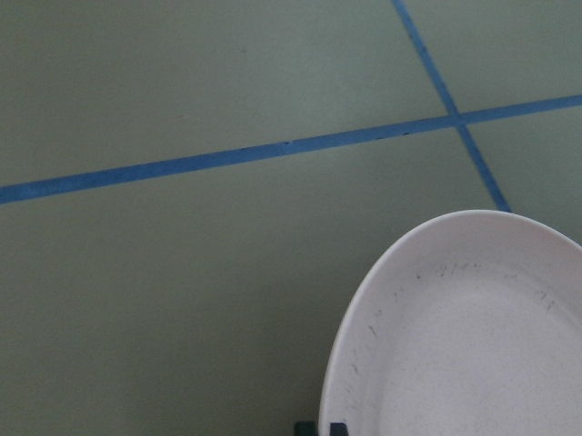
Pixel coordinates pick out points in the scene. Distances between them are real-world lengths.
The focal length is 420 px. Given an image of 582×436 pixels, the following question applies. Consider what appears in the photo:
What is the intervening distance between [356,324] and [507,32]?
0.32 metres

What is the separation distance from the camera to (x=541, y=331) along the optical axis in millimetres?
239

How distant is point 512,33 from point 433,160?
172mm

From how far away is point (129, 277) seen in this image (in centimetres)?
21.6

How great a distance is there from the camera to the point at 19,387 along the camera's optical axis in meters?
0.19

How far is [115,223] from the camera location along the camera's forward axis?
8.87 inches

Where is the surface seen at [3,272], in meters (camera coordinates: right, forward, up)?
(-0.139, 0.204, -0.025)

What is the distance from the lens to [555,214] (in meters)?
0.30

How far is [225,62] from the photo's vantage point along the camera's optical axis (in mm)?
285

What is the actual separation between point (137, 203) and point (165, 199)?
0.050 feet

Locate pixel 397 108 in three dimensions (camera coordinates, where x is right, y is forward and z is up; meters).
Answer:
(0.076, 0.304, 0.080)

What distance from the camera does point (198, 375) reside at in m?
0.20

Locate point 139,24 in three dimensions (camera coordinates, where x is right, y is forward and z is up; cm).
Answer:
(-10.1, 28.2, 13.1)

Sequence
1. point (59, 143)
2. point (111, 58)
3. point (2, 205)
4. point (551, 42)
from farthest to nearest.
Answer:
point (551, 42) → point (111, 58) → point (59, 143) → point (2, 205)

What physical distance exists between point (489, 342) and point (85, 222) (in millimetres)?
225

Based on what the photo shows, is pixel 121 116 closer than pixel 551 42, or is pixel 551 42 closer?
pixel 121 116

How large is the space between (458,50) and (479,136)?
0.273 ft

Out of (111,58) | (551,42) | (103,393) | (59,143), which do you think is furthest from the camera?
(551,42)

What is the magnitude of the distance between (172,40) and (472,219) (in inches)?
8.67

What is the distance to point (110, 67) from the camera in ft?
0.86

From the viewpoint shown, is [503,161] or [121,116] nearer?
[121,116]

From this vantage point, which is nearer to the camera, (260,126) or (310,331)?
(310,331)

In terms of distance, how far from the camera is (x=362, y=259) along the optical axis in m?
0.25
